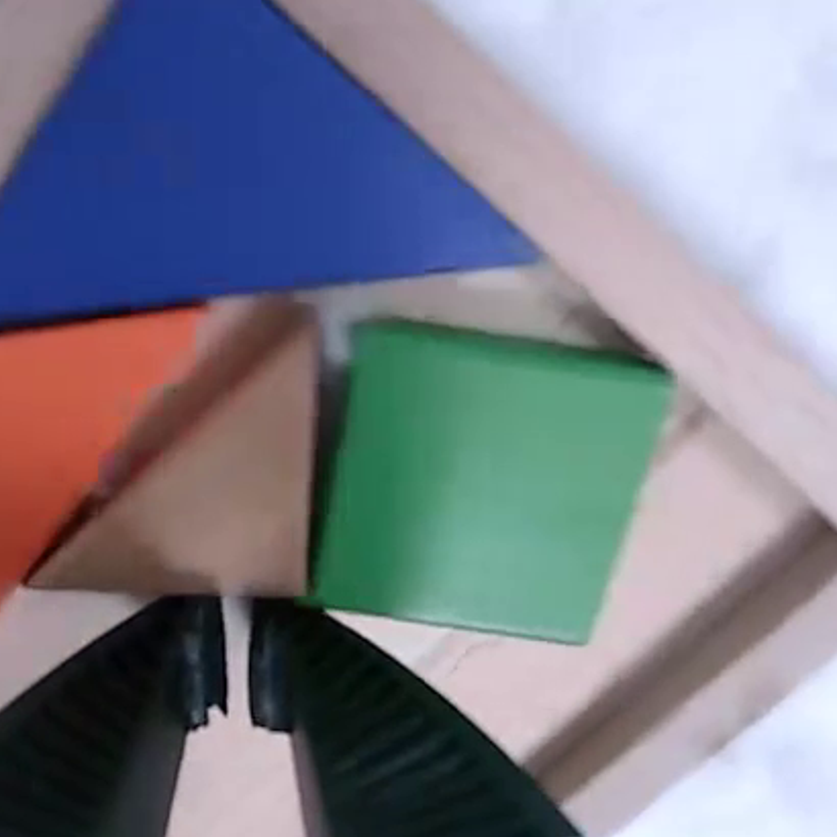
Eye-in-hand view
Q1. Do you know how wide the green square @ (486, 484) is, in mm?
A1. Close to 40 millimeters.

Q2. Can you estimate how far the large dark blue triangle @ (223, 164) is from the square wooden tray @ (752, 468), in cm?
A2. 7.5 centimeters or so.

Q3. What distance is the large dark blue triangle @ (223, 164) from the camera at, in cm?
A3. I'd estimate 9.7 centimeters.

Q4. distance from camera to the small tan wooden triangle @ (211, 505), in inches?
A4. Its depth is about 4.6 inches.

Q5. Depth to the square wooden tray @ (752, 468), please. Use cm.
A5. It's 11.6 centimeters away.

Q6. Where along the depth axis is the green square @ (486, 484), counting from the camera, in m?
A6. About 0.113 meters.

